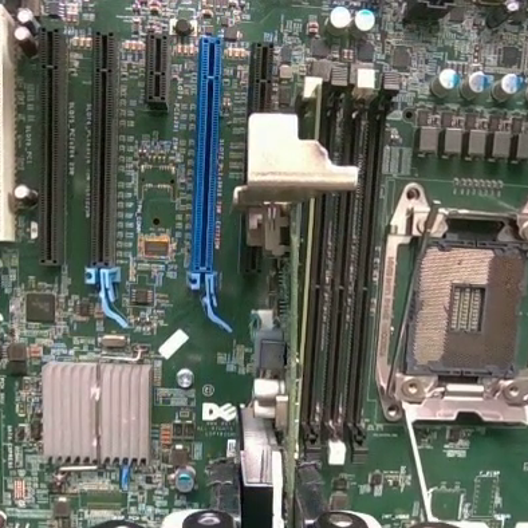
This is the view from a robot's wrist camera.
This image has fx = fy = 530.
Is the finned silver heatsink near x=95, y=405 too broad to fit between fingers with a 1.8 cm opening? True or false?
True
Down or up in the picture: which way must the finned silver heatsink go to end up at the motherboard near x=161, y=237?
Up
